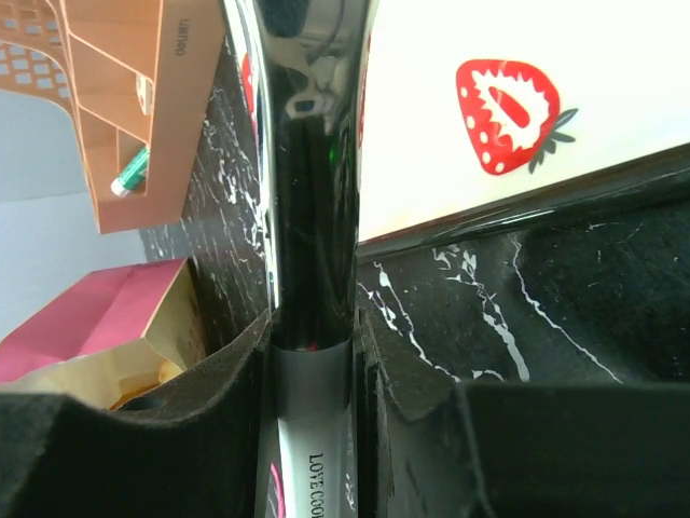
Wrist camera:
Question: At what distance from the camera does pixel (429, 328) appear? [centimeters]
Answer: around 18.3cm

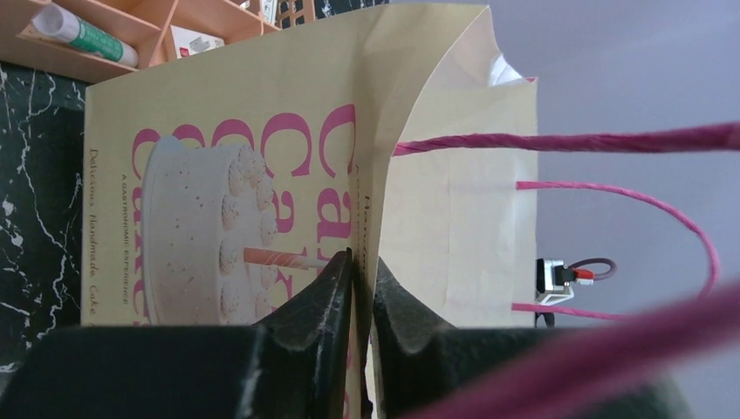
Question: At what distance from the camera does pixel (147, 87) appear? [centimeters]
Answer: around 19.0cm

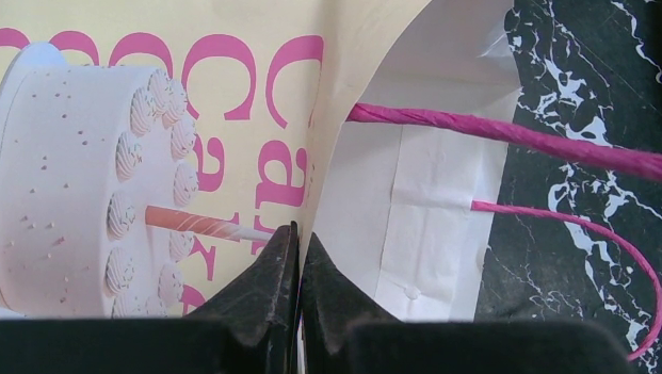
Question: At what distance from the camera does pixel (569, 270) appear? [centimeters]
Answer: around 31.9cm

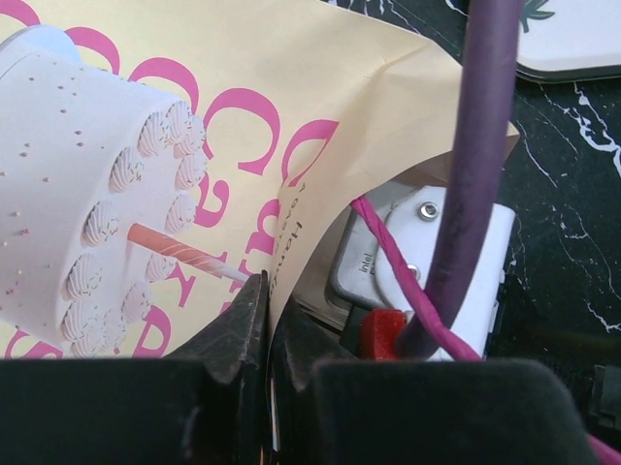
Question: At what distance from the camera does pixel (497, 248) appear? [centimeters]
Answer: around 12.4cm

